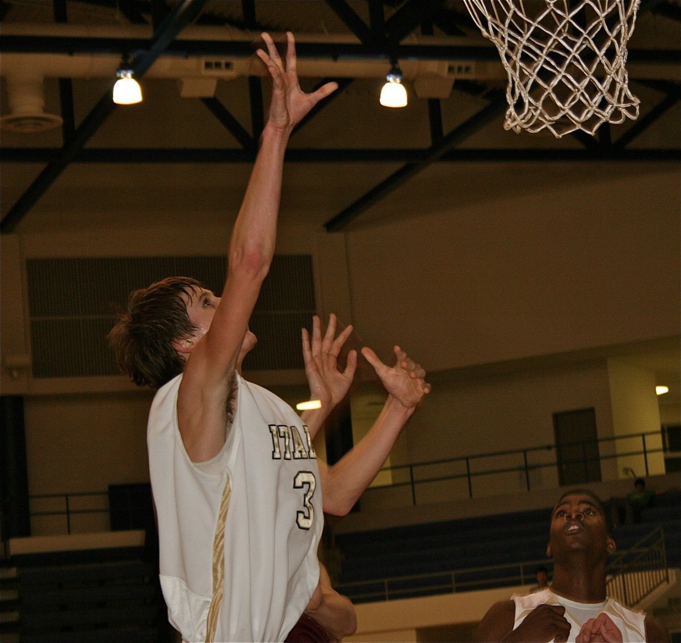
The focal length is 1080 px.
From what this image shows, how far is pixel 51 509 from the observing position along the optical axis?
16.4 meters

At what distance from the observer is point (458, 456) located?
18.3 m

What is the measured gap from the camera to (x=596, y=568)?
13.5 ft

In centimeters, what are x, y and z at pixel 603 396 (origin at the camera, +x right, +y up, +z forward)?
(423, -121, 1733)

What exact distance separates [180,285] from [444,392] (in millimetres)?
15590

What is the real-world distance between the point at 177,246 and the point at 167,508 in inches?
550

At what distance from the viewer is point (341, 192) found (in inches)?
681

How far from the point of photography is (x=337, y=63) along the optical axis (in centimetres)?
1112

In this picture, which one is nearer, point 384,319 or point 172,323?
point 172,323

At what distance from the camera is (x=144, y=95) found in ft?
53.7

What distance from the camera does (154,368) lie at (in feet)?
9.80

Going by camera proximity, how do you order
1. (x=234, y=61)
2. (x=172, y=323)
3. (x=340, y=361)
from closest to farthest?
(x=172, y=323), (x=340, y=361), (x=234, y=61)

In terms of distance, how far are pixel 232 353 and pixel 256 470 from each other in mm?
356

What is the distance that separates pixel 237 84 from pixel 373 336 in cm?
447

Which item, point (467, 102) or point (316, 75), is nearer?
point (316, 75)

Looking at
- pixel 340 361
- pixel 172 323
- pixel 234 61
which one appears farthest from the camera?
pixel 234 61

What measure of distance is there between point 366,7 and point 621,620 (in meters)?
11.3

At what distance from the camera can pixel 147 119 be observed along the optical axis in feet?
53.3

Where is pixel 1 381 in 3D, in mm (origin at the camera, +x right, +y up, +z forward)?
(-4977, -876, 15836)

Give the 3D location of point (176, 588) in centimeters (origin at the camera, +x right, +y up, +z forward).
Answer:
(-44, -72, 289)

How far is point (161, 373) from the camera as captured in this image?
3.00 metres

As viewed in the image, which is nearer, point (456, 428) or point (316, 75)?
point (316, 75)

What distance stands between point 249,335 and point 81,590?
12.0m
